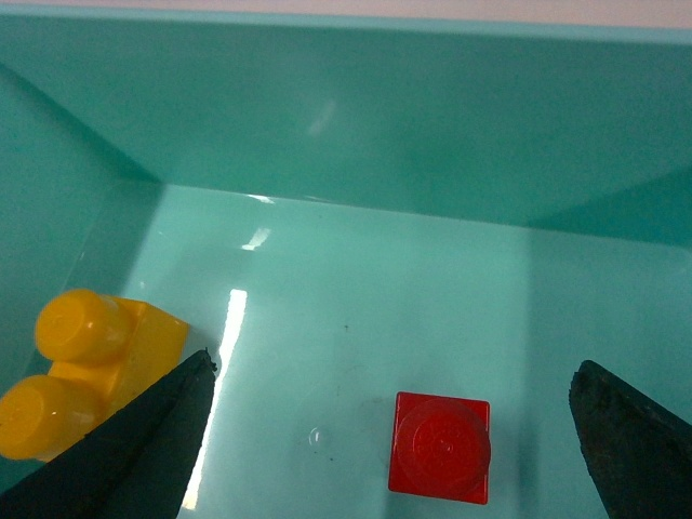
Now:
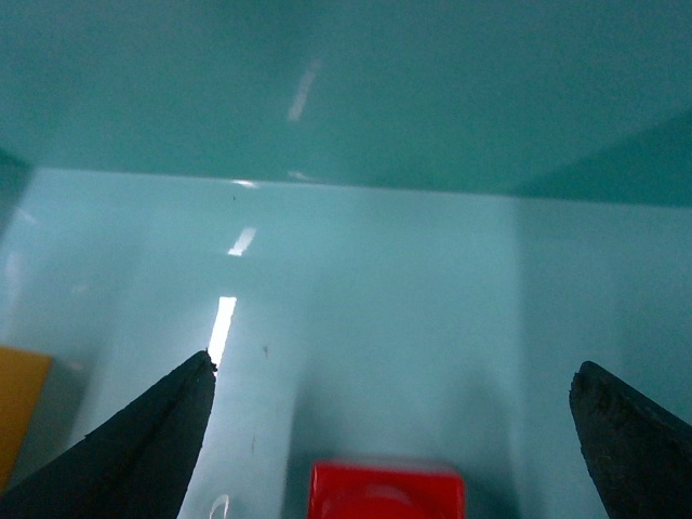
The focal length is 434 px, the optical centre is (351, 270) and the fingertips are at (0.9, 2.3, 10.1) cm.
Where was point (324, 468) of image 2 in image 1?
[404, 394]
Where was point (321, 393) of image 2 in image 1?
[385, 358]
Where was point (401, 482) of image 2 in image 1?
[453, 403]
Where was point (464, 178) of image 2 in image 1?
[477, 209]
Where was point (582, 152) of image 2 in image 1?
[583, 196]
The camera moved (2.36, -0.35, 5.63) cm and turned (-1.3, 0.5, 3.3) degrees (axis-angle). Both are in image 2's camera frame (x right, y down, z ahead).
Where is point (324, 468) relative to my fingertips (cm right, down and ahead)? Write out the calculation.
In image 1: (404, 394)
Lens distortion: small
With the camera's turn undone = (404, 394) rotated by (1.3, -0.5, -3.3) degrees = (407, 380)
Shift in y = 380 - 468 = -88 px
Pixels from centre = 380 - 270 = 110 px
Depth = (focal length * move down - pixels from centre * move ahead) / shift = (434 * (-0.35) - 110 * 5.63) / (-88) = (-151.9 - 619.3) / (-88) = -771.2 / (-88) = 8.8 cm
Right of the camera = (x - centre x) * depth / focal length = (324 - 351) * 8.8 / 434 = -0.5 cm
Down from the camera = (y - centre y) * depth / focal length = (468 - 270) * 8.8 / 434 = 4.0 cm
Offset = (right, down, depth) - fingertips = (-0.5, 4.0, 8.8) - (0.9, 2.3, 10.1) = (-1.4, 1.7, -1.3) cm
Would the fingertips close on that exact spot? yes
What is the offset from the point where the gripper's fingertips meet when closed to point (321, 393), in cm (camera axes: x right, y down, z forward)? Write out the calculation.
In image 1: (385, 358)
Lens distortion: small
With the camera's turn undone = (385, 358) rotated by (1.3, -0.5, -3.3) degrees = (386, 346)
Shift in x = 386 - 321 = 65 px
Pixels from centre = 386 - 351 = 35 px
Depth = (focal length * move right - pixels from centre * move ahead) / shift = (434 * 2.36 - 35 * 5.63) / 65 = (1024.24 - 197.05) / 65 = 827.19 / 65 = 12.7 cm
Right of the camera = (x - centre x) * depth / focal length = (321 - 351) * 12.7 / 434 = -0.9 cm
Down from the camera = (y - centre y) * depth / focal length = (393 - 270) * 12.7 / 434 = 3.6 cm
Offset = (right, down, depth) - fingertips = (-0.9, 3.6, 12.7) - (0.9, 2.3, 10.1) = (-1.8, 1.3, 2.6) cm
Would the fingertips close on that exact spot? no
